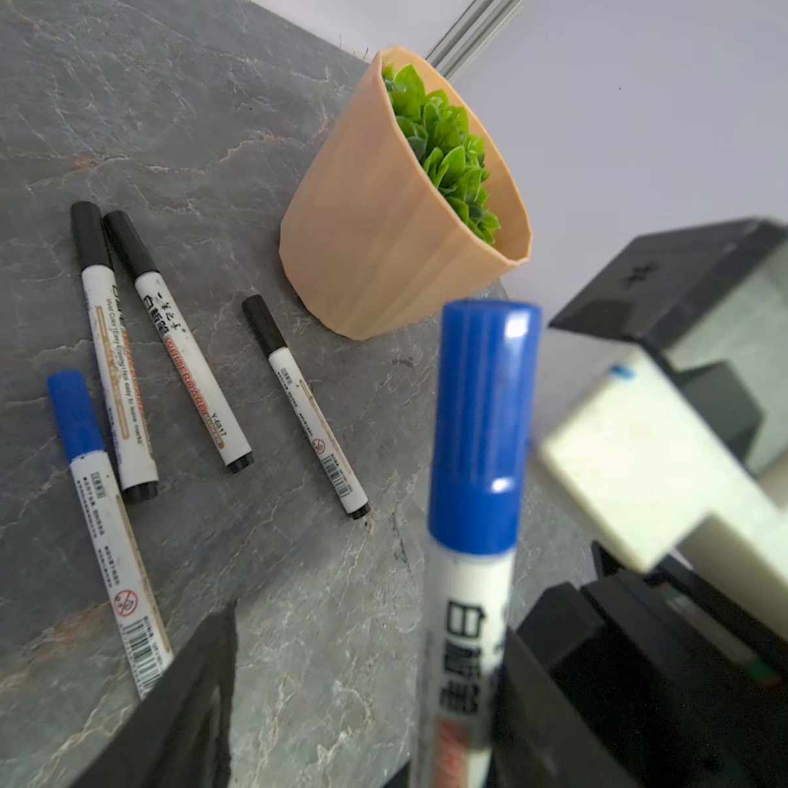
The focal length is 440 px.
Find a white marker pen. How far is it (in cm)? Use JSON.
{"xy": [262, 324], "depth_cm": 26.1}
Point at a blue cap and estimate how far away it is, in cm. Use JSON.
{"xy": [69, 395], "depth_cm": 17.9}
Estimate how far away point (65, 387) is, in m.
0.179
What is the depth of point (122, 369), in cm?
19.4
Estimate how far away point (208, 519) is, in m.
0.208
